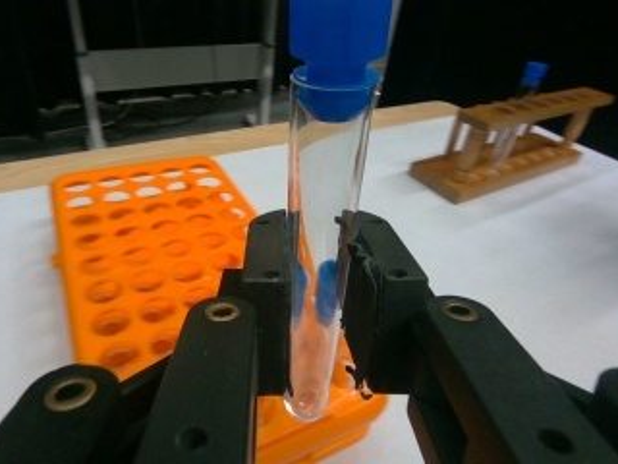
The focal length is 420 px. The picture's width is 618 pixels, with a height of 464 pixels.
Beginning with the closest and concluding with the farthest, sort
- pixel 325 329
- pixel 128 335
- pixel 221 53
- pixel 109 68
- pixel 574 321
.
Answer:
pixel 325 329
pixel 128 335
pixel 574 321
pixel 109 68
pixel 221 53

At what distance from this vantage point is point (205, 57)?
1727 mm

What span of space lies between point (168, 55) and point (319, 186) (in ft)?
5.935

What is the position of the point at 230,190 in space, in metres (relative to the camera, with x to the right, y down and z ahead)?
(-0.058, -0.031, 0.308)

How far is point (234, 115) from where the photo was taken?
2.176 metres

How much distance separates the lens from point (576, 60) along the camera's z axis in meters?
1.053

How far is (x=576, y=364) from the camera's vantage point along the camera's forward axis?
0.932ft

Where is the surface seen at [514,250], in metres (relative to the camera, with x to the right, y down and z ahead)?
(0.179, 0.016, 0.381)

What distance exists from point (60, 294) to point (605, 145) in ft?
3.820

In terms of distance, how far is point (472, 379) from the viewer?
2.27 inches

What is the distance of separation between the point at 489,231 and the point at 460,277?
86 millimetres

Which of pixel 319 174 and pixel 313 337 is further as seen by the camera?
pixel 313 337

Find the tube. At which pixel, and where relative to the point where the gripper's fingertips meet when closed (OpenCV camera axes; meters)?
(329, 182), offset (0.003, -0.016, -0.046)

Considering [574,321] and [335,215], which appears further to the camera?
[574,321]

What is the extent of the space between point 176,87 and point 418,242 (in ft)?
7.042

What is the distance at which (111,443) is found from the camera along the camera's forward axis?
0.175 feet

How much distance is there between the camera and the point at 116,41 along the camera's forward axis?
5.604 feet

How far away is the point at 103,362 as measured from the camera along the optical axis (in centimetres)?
17.9
